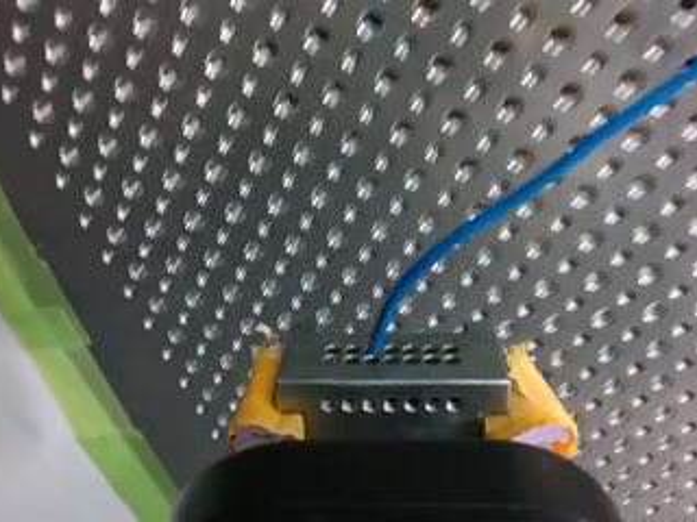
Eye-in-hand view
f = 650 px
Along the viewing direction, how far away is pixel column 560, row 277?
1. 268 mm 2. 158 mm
1
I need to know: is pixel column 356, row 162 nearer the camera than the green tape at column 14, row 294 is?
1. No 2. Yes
2
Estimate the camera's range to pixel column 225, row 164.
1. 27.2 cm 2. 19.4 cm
1
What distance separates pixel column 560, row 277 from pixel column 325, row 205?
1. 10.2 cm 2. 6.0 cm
1
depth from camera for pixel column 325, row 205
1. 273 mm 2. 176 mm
1
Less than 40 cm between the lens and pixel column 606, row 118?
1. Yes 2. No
1
